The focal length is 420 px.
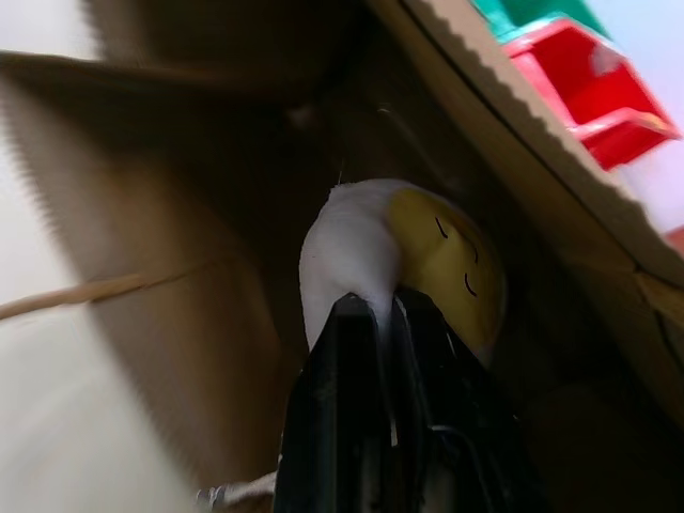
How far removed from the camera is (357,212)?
0.336 feet

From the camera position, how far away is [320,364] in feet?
0.222

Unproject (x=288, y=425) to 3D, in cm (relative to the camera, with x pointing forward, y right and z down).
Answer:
(6.1, -0.7, 2.5)

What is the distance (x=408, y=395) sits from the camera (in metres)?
0.065

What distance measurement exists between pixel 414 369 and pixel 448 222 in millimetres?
63

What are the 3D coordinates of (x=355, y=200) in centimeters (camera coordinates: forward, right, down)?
(11.1, 0.5, -1.5)

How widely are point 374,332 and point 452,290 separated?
4.7cm

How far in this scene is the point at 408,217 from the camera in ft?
0.374

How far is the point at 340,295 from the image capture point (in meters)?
0.089

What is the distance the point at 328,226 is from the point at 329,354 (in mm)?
38

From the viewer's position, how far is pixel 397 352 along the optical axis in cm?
7.5

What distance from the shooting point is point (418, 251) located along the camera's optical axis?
0.364 feet

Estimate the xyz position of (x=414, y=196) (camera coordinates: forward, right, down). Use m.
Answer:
(0.120, 0.022, -0.017)

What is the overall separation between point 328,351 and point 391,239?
3.8 centimetres

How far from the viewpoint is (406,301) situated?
0.080 m

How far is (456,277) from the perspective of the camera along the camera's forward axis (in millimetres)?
114
